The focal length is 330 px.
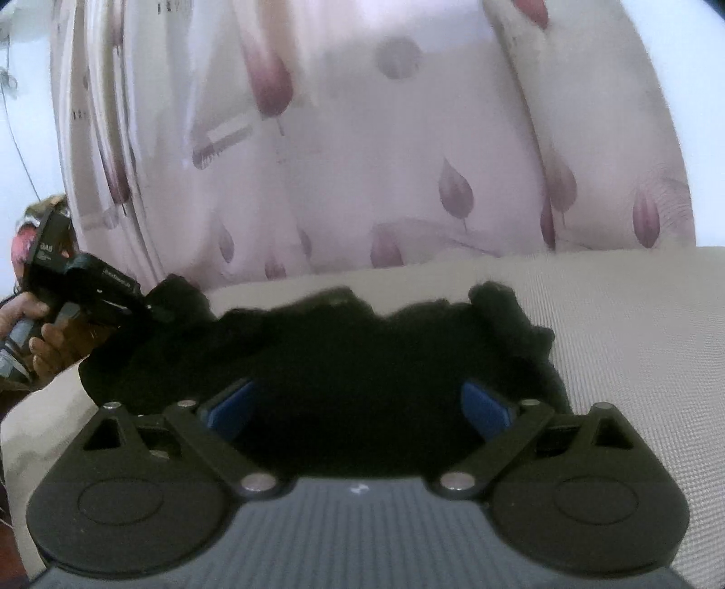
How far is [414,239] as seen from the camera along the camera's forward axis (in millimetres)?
540

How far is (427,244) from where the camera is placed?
53.4 cm

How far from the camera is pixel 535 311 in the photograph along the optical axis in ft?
1.002

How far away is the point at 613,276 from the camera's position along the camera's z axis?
31.7cm

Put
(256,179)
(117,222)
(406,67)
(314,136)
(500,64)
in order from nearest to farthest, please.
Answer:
(500,64), (406,67), (314,136), (256,179), (117,222)

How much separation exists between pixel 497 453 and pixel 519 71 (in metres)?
0.452

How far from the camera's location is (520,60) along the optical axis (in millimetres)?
309

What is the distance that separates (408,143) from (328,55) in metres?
0.201

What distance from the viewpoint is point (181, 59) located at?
54.2 centimetres

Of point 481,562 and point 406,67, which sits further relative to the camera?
point 406,67

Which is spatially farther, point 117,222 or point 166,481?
point 117,222

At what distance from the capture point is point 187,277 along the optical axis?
2.553ft

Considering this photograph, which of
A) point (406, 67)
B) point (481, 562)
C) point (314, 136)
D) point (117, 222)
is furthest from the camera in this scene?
point (117, 222)

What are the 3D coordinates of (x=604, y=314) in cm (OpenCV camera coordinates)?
(23.2, 1.2, 26.1)

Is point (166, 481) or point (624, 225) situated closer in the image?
point (166, 481)

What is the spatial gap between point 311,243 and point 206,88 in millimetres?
422

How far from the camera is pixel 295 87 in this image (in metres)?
0.463

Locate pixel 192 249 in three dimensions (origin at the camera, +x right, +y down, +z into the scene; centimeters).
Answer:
(-40.1, -12.5, 74.1)

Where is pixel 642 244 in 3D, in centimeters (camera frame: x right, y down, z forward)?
(41.2, -8.2, 36.2)

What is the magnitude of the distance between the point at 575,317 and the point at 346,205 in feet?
1.306

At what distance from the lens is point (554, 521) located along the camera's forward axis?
41mm

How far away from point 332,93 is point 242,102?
0.212 m

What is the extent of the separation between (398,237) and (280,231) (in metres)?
0.240
